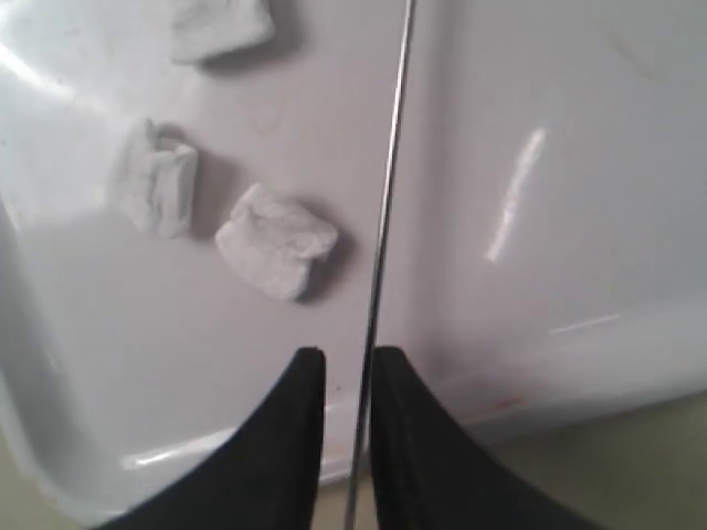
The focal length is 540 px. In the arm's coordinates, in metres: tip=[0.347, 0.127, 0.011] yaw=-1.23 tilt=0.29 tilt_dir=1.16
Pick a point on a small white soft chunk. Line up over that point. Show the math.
Small white soft chunk: at (271, 240)
Where the gripper would land: (368, 349)
Error right in the image ≈ -0.025 m
Error up in the image ≈ 0.029 m
Image right, in the arm's axes = (cos(yaw), sin(yaw)) = (cos(-1.23), sin(-1.23)) = (0.334, -0.942)
Image up, in the arm's axes = (-sin(yaw), cos(yaw)) = (0.942, 0.334)
Move = error right × image right + error up × image up = -0.025 × (0.334, -0.942) + 0.029 × (0.942, 0.334) = (0.019, 0.033) m
Goal = tip + move = (0.347, 0.127) + (0.019, 0.033) = (0.366, 0.160) m
Distance to move = √(0.019² + 0.033²) = 0.038 m
Already lined up (within 0.02 m)? 0.038 ≥ 0.02, so no
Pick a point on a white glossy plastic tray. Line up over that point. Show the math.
White glossy plastic tray: at (546, 300)
Where the gripper would land: (368, 349)
Error right in the image ≈ 0.044 m
Error up in the image ≈ 0.016 m
Image right, in the arm's axes = (cos(yaw), sin(yaw)) = (cos(-1.23), sin(-1.23)) = (0.334, -0.942)
Image up, in the arm's axes = (-sin(yaw), cos(yaw)) = (0.942, 0.334)
Move = error right × image right + error up × image up = 0.044 × (0.334, -0.942) + 0.016 × (0.942, 0.334) = (0.030, -0.036) m
Goal = tip + move = (0.347, 0.127) + (0.030, -0.036) = (0.377, 0.091) m
Distance to move = √(0.030² + (-0.036)²) = 0.047 m
Already lined up (within 0.02 m)? 0.047 ≥ 0.02, so no
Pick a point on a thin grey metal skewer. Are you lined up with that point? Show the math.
Thin grey metal skewer: at (393, 157)
Where the gripper would land: (368, 349)
Error right in the image ≈ 0.005 m
Error up in the image ≈ 0.050 m
Image right, in the arm's axes = (cos(yaw), sin(yaw)) = (cos(-1.23), sin(-1.23)) = (0.334, -0.942)
Image up, in the arm's axes = (-sin(yaw), cos(yaw)) = (0.942, 0.334)
Move = error right × image right + error up × image up = 0.005 × (0.334, -0.942) + 0.050 × (0.942, 0.334) = (0.049, 0.012) m
Goal = tip + move = (0.347, 0.127) + (0.049, 0.012) = (0.396, 0.139) m
Distance to move = √(0.049² + 0.012²) = 0.050 m
Lined up (within 0.02 m)? 0.050 ≥ 0.02, so no
